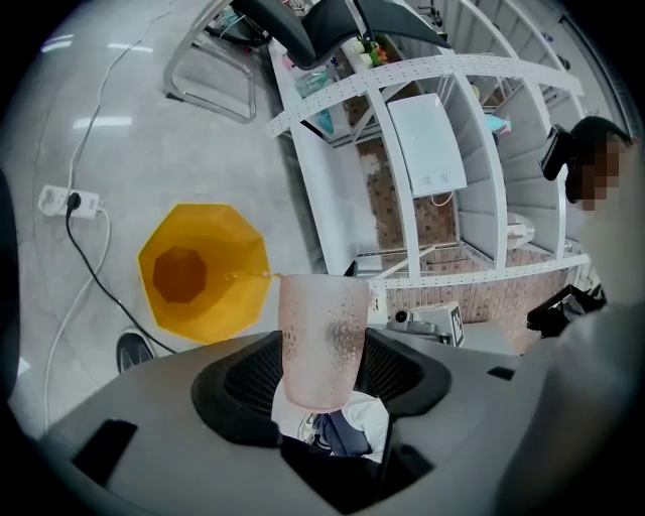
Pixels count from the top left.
the spot at pixel 441,255 distance to camera: 1080 mm.
the spot at pixel 433,240 distance to camera: 1080 mm.
the spot at pixel 308,318 distance to camera: 86 mm.
the spot at pixel 337,376 distance to camera: 86 mm.
the spot at pixel 455,184 distance to camera: 486 mm.
the spot at pixel 209,294 distance to camera: 356 mm.
depth of the spot at pixel 223,294: 334 mm.
